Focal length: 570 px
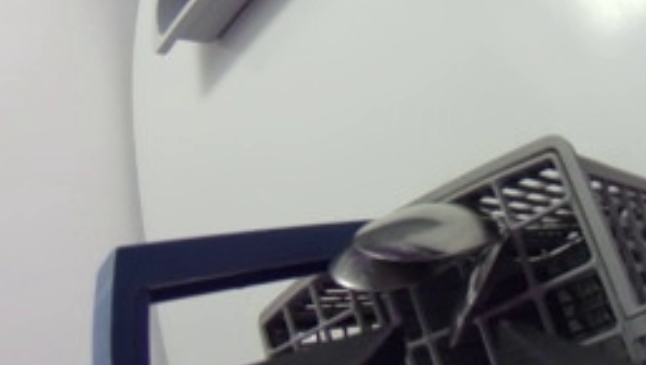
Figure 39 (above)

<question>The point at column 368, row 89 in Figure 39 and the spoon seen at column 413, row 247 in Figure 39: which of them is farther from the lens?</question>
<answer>point at column 368, row 89 in Figure 39</answer>
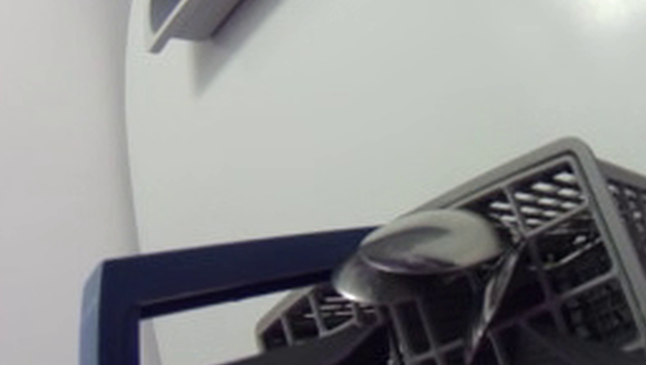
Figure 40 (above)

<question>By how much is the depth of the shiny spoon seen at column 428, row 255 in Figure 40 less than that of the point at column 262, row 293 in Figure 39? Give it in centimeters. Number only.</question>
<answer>31.6</answer>
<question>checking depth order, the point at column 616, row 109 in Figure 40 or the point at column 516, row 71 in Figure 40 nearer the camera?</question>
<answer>point at column 616, row 109 in Figure 40</answer>
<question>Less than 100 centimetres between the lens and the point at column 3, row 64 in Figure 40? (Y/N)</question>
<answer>Y.</answer>
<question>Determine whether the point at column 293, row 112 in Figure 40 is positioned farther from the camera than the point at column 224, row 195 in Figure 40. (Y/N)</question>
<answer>N.</answer>
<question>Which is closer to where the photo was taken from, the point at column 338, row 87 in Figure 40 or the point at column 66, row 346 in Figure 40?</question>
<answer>point at column 338, row 87 in Figure 40</answer>
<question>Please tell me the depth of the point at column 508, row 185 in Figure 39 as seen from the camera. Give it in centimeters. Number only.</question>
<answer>15.0</answer>
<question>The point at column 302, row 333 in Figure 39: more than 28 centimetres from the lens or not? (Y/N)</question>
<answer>N.</answer>
